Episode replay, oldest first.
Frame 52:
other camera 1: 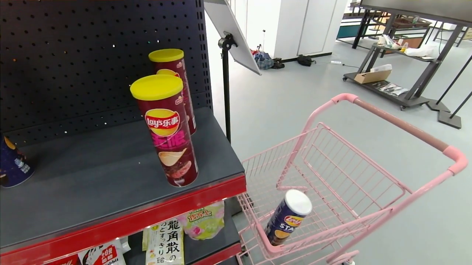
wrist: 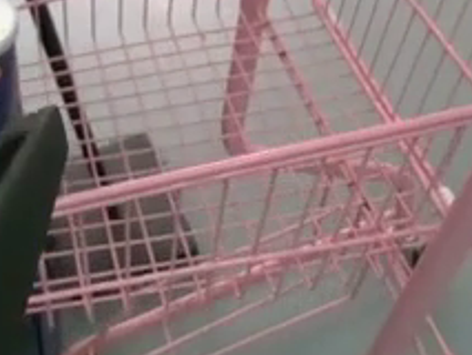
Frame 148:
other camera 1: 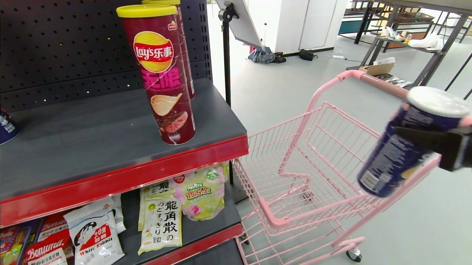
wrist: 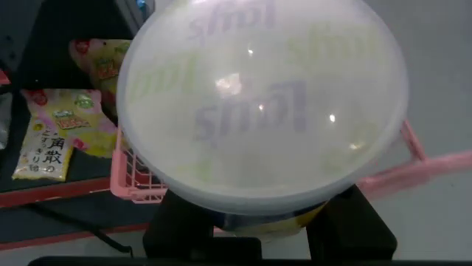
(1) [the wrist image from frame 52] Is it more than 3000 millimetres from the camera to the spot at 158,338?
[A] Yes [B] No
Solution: B
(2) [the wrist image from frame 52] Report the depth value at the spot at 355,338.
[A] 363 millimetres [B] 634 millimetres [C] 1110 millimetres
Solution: C
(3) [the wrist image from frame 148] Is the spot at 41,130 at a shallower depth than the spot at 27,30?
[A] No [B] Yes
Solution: A
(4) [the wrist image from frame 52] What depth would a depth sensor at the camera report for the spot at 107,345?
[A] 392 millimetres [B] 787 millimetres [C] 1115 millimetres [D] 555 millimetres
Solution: C
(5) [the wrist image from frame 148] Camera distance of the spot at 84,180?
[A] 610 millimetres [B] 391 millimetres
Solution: A
